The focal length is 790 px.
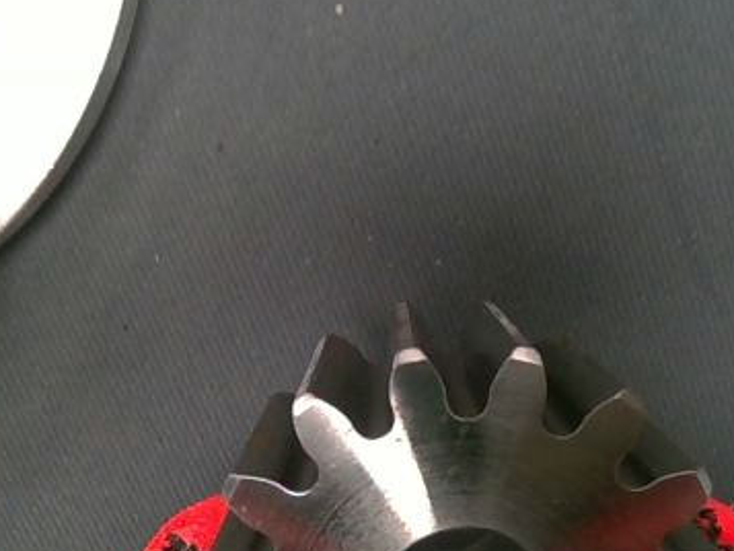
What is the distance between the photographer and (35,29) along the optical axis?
0.367 feet

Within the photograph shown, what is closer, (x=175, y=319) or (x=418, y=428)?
(x=418, y=428)

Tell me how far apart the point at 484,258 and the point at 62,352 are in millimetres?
67

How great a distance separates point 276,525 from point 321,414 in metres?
0.01

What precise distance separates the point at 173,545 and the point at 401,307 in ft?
0.16

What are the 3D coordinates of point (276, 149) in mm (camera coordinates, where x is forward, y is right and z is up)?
(119, -13, 19)

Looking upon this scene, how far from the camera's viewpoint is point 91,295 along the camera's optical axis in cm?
12.3

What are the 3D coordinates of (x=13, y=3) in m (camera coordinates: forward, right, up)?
(0.111, -0.049, 0.038)

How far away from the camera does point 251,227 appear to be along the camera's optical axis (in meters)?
0.12

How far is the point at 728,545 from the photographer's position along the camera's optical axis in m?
0.08

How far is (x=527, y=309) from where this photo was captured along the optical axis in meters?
0.12

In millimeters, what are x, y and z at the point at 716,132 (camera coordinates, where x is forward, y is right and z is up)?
(122, 54, 22)

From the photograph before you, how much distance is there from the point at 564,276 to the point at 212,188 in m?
0.06

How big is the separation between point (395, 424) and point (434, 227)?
0.06m

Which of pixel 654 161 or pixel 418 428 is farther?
pixel 654 161

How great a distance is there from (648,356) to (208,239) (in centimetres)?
7.1

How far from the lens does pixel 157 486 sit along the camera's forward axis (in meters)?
0.13

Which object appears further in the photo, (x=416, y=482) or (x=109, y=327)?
(x=109, y=327)

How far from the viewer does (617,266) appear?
0.12 meters

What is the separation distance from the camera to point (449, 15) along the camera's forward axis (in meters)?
0.12

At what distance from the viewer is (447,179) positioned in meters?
0.12
